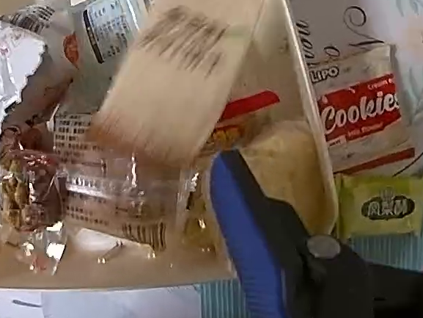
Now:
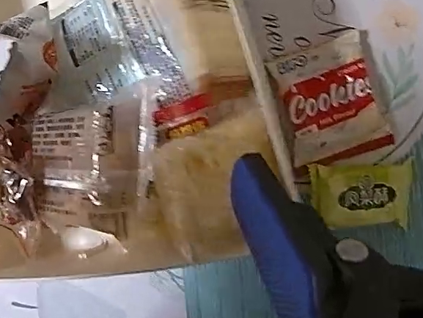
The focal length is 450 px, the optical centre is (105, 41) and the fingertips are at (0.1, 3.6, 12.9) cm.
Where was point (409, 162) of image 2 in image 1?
out of view
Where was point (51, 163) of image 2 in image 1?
[79, 168]
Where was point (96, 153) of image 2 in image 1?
[133, 163]
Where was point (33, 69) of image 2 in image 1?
[58, 69]
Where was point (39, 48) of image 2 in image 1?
[60, 42]
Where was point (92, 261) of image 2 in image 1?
[111, 267]
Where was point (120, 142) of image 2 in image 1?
[159, 152]
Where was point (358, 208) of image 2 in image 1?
[378, 218]
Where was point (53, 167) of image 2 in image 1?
[82, 172]
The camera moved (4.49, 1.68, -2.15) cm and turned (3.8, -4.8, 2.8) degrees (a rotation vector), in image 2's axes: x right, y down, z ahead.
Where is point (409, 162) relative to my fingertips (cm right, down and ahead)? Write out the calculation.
Same point in image 1: out of view, so can't triangulate
Estimated depth ~ 22.9 cm
Right of the camera ~ 19.2 cm
Down from the camera ~ 7.7 cm
From the fingertips = (right, down, depth) - fingertips = (19.2, 7.7, 22.9) - (0.1, 3.6, 12.9) = (19.1, 4.1, 10.0) cm
Between the fingers? no
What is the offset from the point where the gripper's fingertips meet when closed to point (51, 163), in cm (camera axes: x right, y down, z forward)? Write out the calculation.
Same point in image 1: (79, 168)
Lens distortion: small
Without the rotation = (79, 168) rotated by (-3.8, 4.8, -2.8) degrees = (124, 201)
Disparity in x = 124 - 51 = 73 px
Pixels from centre = 124 - 105 = 19 px
Depth = (focal length * move right - pixels from centre * move ahead) / disparity = (450 * 4.49 - 19 * (-2.15)) / 73 = (2020.5 - (-40.85)) / 73 = 2061.35 / 73 = 28.2 cm
Right of the camera ~ -3.4 cm
Down from the camera ~ 7.9 cm
From the fingertips = (right, down, depth) - fingertips = (-3.4, 7.9, 28.2) - (0.1, 3.6, 12.9) = (-3.5, 4.3, 15.3) cm
Between the fingers? no
